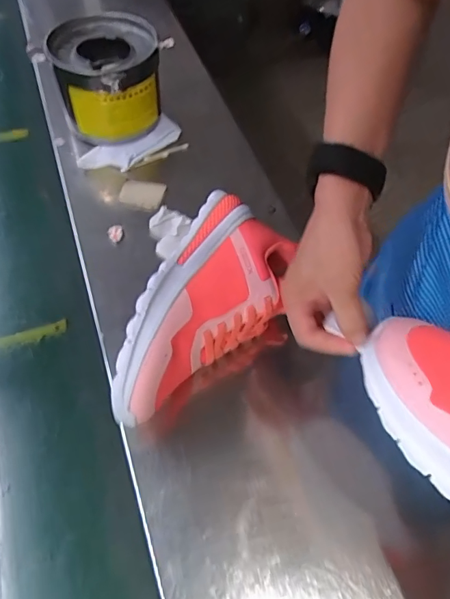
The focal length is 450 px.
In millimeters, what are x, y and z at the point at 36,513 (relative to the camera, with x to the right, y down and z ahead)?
(-171, 193, 412)

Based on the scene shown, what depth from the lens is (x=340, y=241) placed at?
1.098 feet

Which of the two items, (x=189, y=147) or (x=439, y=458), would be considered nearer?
(x=439, y=458)

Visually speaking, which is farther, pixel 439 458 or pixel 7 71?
pixel 7 71

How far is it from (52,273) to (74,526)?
0.916 feet

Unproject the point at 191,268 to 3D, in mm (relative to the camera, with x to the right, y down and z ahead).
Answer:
(-32, -30, 423)

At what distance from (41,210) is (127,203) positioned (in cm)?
13.1

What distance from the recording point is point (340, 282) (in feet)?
1.107

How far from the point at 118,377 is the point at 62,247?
27.1cm

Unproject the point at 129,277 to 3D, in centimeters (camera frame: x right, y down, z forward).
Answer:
(-11.1, -2.6, 52.0)

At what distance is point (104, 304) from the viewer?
0.501 metres

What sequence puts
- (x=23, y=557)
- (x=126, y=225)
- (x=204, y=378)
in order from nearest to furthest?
(x=23, y=557) → (x=204, y=378) → (x=126, y=225)

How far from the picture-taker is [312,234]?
1.136 feet

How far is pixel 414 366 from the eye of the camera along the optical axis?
0.313 metres

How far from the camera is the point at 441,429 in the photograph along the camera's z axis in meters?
0.293

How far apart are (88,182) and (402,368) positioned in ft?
1.488

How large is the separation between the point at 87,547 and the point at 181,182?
43.2 cm

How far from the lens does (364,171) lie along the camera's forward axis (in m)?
0.353

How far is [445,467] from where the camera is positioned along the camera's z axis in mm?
288

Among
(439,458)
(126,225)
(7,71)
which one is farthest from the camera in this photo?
(7,71)

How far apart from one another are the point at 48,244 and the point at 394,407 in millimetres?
459

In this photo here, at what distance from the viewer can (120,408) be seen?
37.6cm

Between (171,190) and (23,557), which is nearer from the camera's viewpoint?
(23,557)
